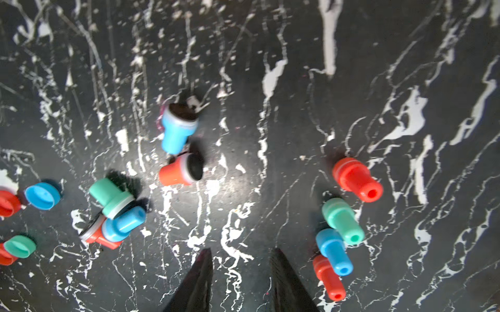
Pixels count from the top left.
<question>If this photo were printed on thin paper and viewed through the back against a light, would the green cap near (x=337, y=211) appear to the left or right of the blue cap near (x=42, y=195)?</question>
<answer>left</answer>
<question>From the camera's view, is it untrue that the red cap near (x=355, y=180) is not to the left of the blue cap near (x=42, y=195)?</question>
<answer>no</answer>
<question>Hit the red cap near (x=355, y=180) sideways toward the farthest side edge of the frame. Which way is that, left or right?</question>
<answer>left</answer>
